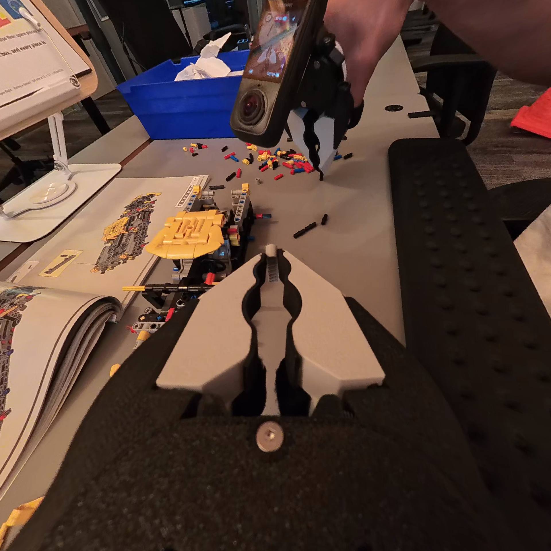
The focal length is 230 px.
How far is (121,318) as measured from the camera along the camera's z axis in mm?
242

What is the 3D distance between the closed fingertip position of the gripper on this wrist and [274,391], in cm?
10.9

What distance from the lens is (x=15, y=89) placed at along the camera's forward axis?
0.299 metres

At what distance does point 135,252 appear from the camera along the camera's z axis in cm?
29.7

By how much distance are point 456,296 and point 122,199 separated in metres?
0.468

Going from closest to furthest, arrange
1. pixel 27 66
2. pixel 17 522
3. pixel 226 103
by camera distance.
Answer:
pixel 17 522
pixel 27 66
pixel 226 103

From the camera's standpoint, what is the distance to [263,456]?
47 mm

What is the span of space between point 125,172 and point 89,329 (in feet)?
1.189

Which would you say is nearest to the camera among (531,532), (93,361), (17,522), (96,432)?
(96,432)

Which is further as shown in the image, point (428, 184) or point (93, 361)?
point (428, 184)

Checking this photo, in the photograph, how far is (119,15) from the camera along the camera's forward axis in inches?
36.59

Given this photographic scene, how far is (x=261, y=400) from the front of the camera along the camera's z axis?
178mm

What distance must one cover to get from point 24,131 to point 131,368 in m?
4.197

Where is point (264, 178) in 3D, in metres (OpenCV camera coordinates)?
(-0.018, -0.157, 0.373)

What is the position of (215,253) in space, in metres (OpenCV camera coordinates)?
(-0.063, -0.023, 0.243)

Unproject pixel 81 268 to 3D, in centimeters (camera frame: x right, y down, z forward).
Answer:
(-24.3, -0.9, 28.9)

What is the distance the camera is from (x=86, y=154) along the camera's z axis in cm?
52.6

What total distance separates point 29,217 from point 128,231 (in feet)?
0.687

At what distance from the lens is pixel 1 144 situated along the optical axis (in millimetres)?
1735

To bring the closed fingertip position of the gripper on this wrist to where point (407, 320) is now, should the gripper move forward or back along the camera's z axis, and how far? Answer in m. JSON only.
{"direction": "forward", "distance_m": 0.041}

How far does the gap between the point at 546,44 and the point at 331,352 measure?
361 millimetres

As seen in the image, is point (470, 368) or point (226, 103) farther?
point (226, 103)

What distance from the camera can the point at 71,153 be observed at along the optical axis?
233.0 cm

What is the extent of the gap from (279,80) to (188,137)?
0.420m

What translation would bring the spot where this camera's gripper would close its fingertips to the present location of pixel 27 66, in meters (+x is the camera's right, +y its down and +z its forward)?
(-0.335, -0.267, 0.159)

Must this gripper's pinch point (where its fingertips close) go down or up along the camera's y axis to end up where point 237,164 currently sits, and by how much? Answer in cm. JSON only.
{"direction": "up", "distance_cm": 18.3}

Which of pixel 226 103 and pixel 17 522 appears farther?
pixel 226 103
